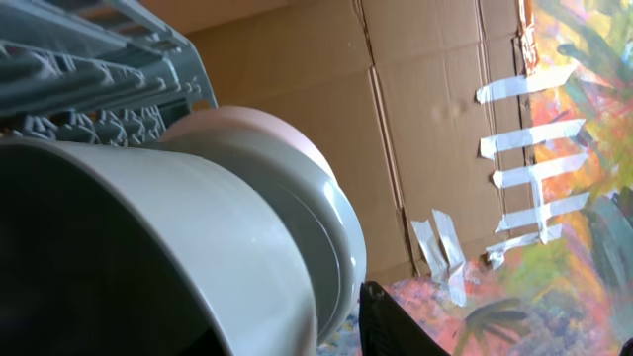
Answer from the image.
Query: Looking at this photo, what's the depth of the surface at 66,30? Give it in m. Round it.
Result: Somewhere near 0.23 m.
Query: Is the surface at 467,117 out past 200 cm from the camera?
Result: no
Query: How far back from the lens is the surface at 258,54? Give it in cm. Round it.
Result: I'd estimate 76 cm.
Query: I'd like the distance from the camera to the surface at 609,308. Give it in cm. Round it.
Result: Close to 107 cm.
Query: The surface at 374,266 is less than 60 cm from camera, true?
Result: no
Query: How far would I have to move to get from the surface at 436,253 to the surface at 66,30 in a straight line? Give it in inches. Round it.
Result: My estimate is 37 in.
